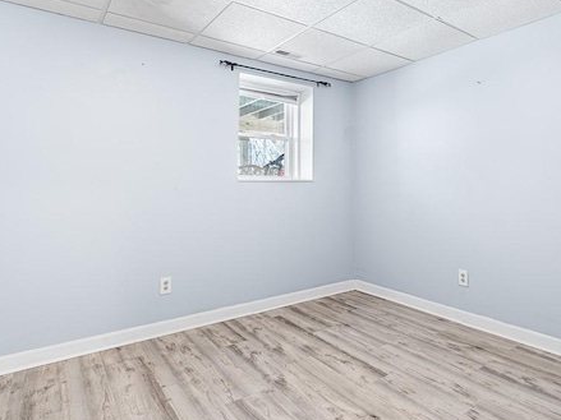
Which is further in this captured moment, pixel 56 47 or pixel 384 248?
pixel 384 248

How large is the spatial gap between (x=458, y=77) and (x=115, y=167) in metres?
2.96

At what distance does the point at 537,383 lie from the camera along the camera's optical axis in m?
2.06

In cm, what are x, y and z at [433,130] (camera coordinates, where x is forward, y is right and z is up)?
(332, 146, 75)

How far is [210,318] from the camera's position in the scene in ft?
10.8

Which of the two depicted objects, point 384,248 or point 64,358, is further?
point 384,248

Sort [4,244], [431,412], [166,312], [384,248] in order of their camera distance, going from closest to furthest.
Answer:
[431,412]
[4,244]
[166,312]
[384,248]

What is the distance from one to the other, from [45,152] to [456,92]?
10.7ft

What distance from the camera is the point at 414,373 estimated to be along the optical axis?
2282 millimetres

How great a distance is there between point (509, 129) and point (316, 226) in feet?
6.77

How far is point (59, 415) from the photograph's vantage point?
2035mm

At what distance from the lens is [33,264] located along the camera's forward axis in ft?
8.74

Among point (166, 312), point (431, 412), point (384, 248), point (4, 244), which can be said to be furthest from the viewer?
point (384, 248)

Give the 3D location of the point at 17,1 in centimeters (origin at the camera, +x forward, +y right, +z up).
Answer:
(258, -169, 136)

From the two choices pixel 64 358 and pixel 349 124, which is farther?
pixel 349 124

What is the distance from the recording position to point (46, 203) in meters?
2.71

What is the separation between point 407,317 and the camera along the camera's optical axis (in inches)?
129

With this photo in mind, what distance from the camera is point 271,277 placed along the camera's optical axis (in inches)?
145

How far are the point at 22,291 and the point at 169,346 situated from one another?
3.42 feet

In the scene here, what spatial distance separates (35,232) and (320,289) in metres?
2.60

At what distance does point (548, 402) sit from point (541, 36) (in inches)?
97.3

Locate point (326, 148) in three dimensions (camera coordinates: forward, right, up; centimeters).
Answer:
(406, 54, 69)

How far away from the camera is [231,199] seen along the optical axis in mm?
3455
